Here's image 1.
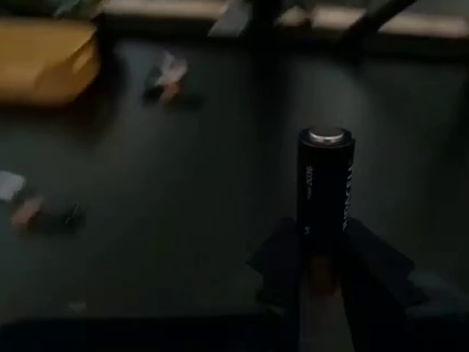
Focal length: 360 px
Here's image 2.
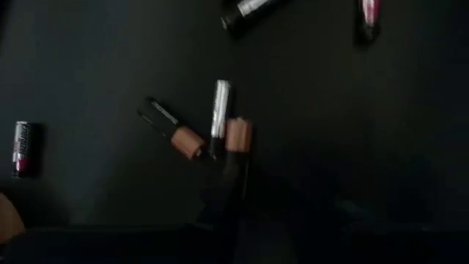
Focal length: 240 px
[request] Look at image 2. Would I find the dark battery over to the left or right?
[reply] Left.
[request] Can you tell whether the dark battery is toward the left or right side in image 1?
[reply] Right.
